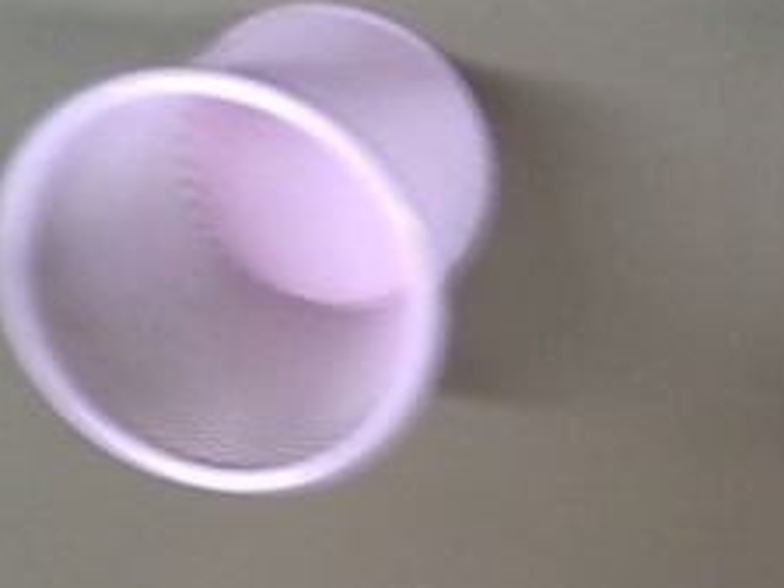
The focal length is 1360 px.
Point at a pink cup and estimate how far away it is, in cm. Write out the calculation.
Location: (232, 232)
Endpoints: (22, 363), (492, 162)
Apparent span = sqrt((492 - 22)^2 + (363 - 162)^2) = 511 px
Physical span: about 12.4 cm
Distance from the camera = focal length * physical span / apparent span = 1360 * 12.4 / 511 = 33.0 cm
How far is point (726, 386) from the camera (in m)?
0.372
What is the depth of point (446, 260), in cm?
32.8
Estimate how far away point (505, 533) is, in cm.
40.1
